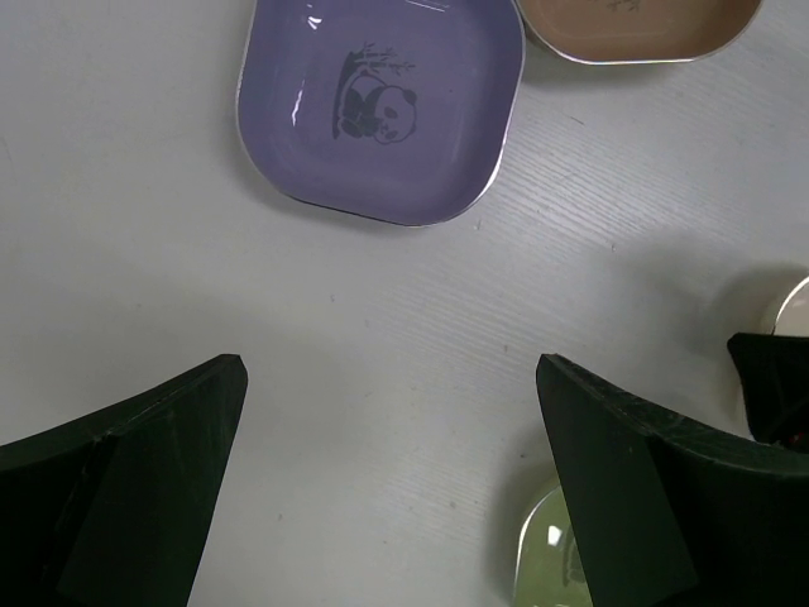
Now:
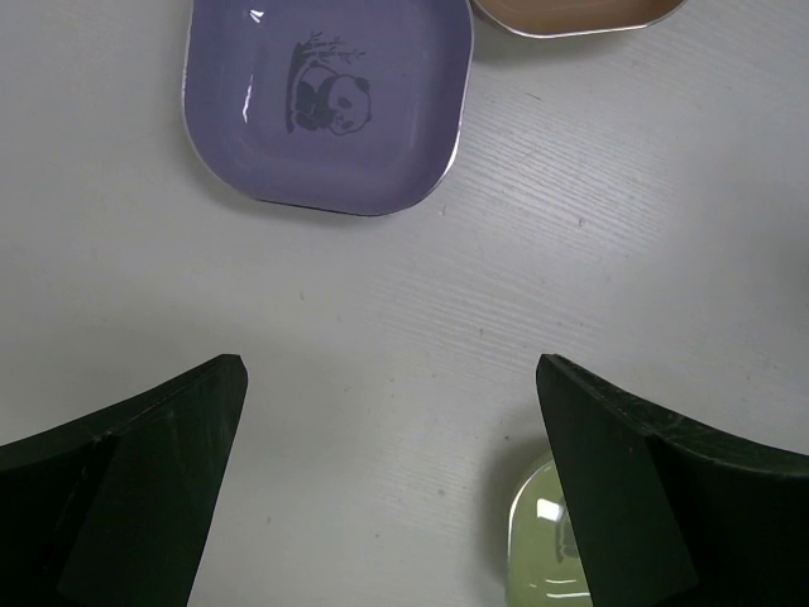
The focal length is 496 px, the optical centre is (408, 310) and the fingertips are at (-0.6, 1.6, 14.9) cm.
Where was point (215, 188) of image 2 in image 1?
[257, 186]
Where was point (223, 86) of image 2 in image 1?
[275, 88]
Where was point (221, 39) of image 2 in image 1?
[278, 43]
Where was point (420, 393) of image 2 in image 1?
[439, 404]
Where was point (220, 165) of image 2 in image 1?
[266, 164]
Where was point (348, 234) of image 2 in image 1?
[383, 241]
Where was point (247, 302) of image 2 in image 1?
[275, 300]
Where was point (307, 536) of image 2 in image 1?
[313, 536]
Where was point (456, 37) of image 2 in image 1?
[507, 57]
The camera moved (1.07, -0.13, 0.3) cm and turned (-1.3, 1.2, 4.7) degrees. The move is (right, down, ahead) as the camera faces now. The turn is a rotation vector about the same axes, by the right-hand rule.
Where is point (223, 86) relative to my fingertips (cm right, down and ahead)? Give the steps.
Same point in image 1: (275, 88)
Lens distortion: small
With the camera's turn undone = (275, 88) rotated by (1.3, -1.2, -4.7) degrees = (244, 85)
Shift in x = 244 - 223 = 21 px
Pixels from centre = 244 - 408 = -164 px
Depth = (focal length * move right - pixels from centre * move ahead) / shift = (496 * 1.07 - (-164) * 0.3) / 21 = (530.72 - (-49.2)) / 21 = 579.92 / 21 = 27.6 cm
Right of the camera: about -10.4 cm
Down from the camera: about -12.6 cm
From the fingertips = (right, down, depth) - fingertips = (-10.4, -12.6, 27.6) - (-0.6, 1.6, 14.9) = (-9.8, -14.2, 12.7) cm
Would closing now pinch that exact spot? no
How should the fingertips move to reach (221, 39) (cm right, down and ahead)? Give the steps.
Same point in image 1: (278, 43)
Lens distortion: small
With the camera's turn undone = (278, 43) rotated by (1.3, -1.2, -4.7) degrees = (243, 39)
Shift in x = 243 - 221 = 22 px
Pixels from centre = 243 - 408 = -165 px
Depth = (focal length * move right - pixels from centre * move ahead) / shift = (496 * 1.07 - (-165) * 0.3) / 22 = (530.72 - (-49.5)) / 22 = 580.22 / 22 = 26.4 cm
Right of the camera: about -10.0 cm
Down from the camera: about -14.6 cm
From the fingertips = (right, down, depth) - fingertips = (-10.0, -14.6, 26.4) - (-0.6, 1.6, 14.9) = (-9.4, -16.2, 11.5) cm
Would closing now pinch that exact spot? no
